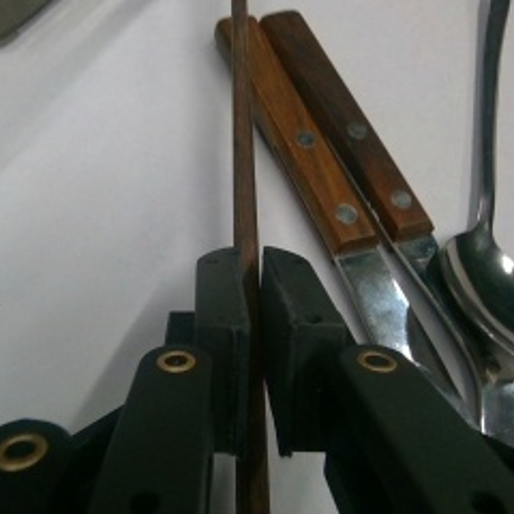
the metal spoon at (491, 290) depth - 11 cm
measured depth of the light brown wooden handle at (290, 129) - 14 cm
